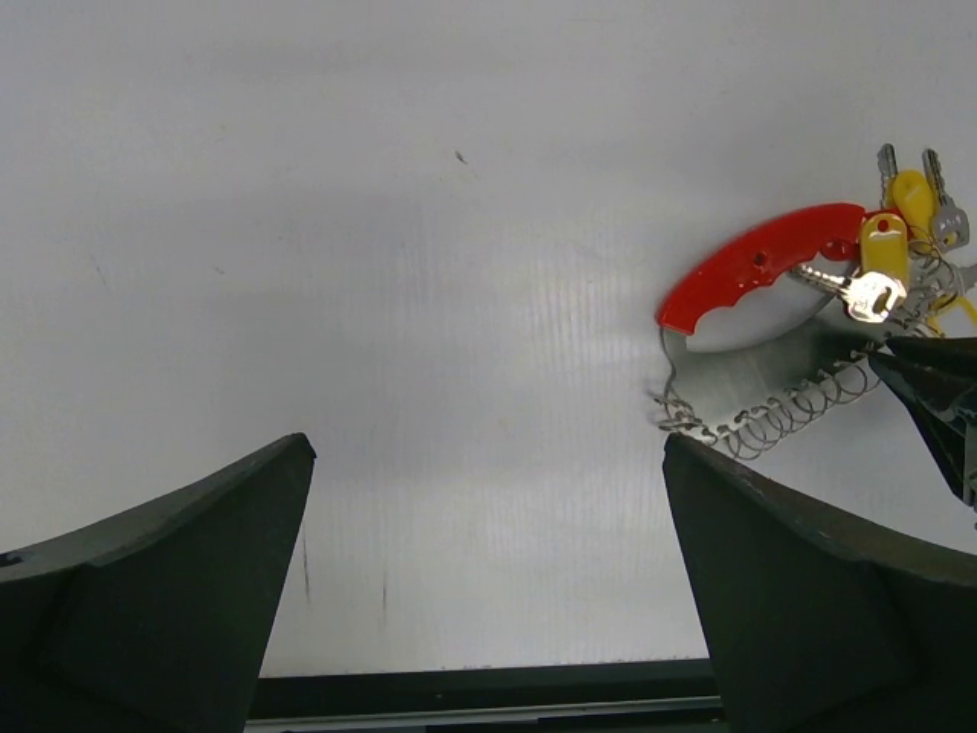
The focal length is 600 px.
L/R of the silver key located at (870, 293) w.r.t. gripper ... right
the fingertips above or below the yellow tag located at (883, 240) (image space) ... below
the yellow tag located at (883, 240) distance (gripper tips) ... 258mm
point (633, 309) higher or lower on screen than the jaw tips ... higher
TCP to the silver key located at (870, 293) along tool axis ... 139mm
